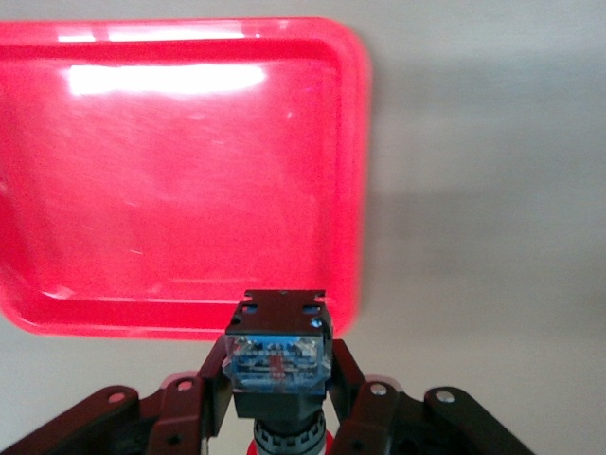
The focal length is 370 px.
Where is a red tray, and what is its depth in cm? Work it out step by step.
Location: (184, 160)
Edges: (184, 21), (184, 338)
Size in pixels = 338 - 21 = 317 px
Physical size ≈ 26.3 cm
Distance = focal length × physical size / size in pixels = 370 × 26.3 / 317 = 30.7 cm
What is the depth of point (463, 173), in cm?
30.4
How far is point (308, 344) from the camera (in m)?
0.12
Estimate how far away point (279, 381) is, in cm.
12.2
